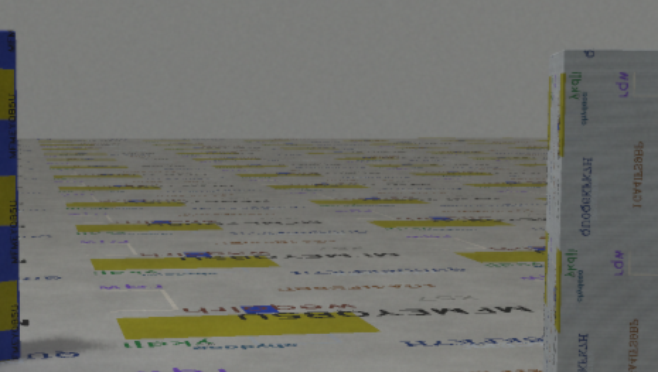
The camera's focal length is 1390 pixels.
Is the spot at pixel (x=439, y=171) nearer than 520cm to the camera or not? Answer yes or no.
yes
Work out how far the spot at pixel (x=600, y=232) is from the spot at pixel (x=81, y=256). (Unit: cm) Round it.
about 75cm
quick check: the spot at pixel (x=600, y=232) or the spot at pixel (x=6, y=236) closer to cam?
the spot at pixel (x=600, y=232)
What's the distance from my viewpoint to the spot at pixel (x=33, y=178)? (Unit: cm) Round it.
about 245cm
